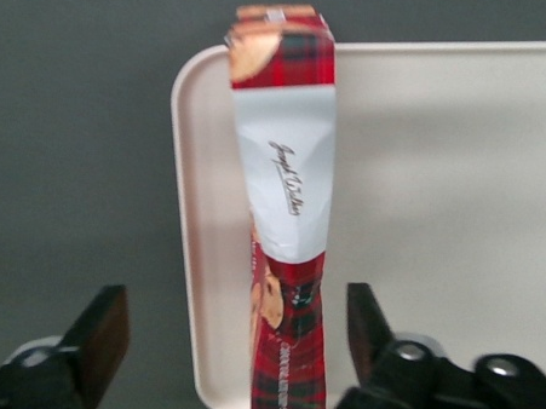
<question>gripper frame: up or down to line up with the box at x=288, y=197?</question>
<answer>up</answer>
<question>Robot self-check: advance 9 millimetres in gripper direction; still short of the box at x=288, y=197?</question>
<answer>yes</answer>
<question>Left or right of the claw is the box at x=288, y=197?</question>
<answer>right</answer>
